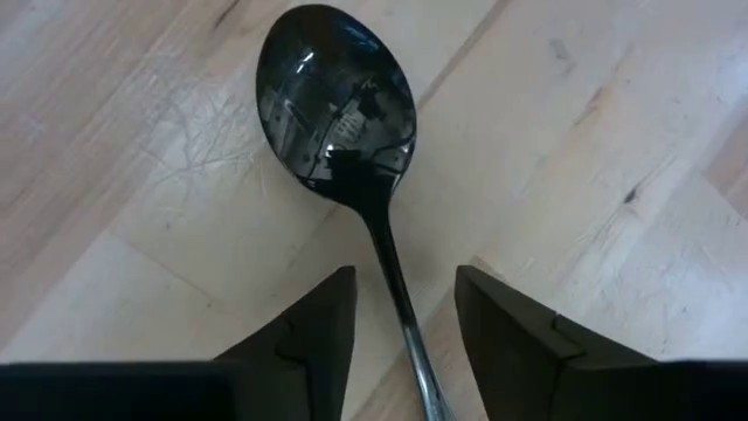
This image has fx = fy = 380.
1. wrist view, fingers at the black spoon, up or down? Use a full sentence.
For the fingers to point right at the black spoon, the wrist-cam view says move up.
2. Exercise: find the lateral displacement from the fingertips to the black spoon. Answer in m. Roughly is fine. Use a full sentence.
The side offset from the fingertips to the black spoon works out to 0.02 metres to the left.
